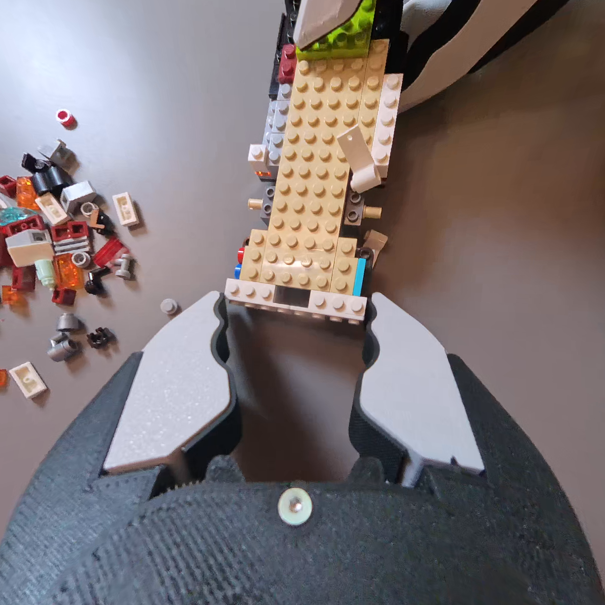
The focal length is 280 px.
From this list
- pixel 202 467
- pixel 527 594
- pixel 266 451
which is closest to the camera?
pixel 527 594

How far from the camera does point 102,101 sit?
6.17 inches

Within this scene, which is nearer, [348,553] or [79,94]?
[348,553]

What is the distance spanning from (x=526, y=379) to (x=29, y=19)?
33.7 cm

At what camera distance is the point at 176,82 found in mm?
162

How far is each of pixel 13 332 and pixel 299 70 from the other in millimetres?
187

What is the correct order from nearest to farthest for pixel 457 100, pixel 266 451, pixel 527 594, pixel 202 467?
pixel 527 594 < pixel 202 467 < pixel 266 451 < pixel 457 100

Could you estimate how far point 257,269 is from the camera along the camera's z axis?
129 millimetres

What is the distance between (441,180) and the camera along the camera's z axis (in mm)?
167

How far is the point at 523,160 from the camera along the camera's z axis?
17.3 centimetres

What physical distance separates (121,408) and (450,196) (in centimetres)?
18.5

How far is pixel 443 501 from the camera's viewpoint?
0.053 meters

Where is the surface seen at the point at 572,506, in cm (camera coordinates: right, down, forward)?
(14.2, 10.8, 14.7)

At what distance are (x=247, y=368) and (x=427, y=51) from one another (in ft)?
0.570

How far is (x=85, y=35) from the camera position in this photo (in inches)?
6.33

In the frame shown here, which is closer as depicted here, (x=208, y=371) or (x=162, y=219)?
(x=208, y=371)

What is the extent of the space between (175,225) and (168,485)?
12.8 cm

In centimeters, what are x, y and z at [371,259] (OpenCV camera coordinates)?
(3.5, -2.1, 14.6)

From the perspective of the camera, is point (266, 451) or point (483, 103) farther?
point (483, 103)

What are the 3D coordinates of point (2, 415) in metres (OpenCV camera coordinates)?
(-0.145, 0.055, 0.131)

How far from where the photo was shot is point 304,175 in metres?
0.129

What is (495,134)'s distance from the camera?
0.571ft

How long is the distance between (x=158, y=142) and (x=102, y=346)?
0.113m
